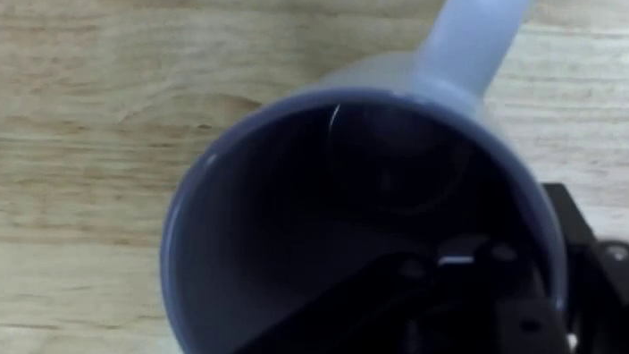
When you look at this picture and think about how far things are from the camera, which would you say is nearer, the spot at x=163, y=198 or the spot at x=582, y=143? the spot at x=582, y=143
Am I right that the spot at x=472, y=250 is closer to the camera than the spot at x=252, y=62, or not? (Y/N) Y
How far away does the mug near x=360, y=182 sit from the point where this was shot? 25.7 cm
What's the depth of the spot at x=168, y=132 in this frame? 30.3 cm
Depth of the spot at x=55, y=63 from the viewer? 30.5 cm
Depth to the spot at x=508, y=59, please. 26.4 cm
